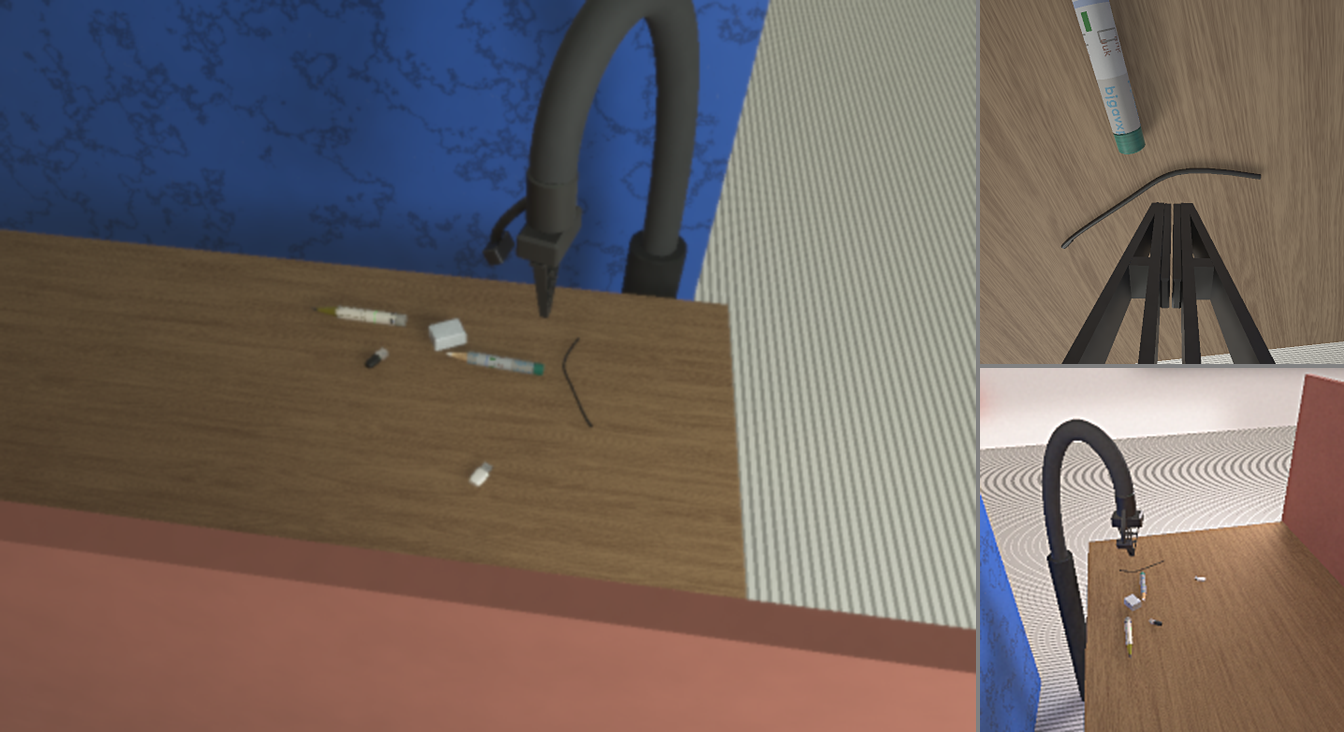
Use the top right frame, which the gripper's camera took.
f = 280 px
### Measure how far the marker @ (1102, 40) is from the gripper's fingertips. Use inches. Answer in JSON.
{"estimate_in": 3.6}

